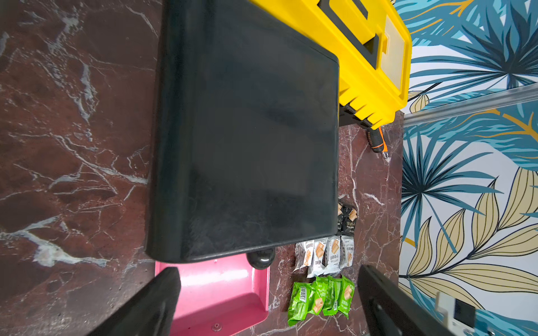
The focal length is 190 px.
**Question:** What's the along-axis gap between the gripper tips and the shiny black knob?
**Answer:** Approximately 63 mm

**Question:** Estimate the straight-line distance from the gripper tips to the white packet at (316,268).
**Answer:** Approximately 377 mm

**Question:** How far do I need to slide sideways to line up with the pulled-out pink drawer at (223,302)?
**Answer:** Left by 76 mm

**Question:** in my own camera frame should I move up or down so I'm pointing straight at the pulled-out pink drawer
**Answer:** Down

**Question:** Project the fingertip-to-pulled-out pink drawer vector onto the approach axis: how long is it?
**Answer:** Approximately 124 mm

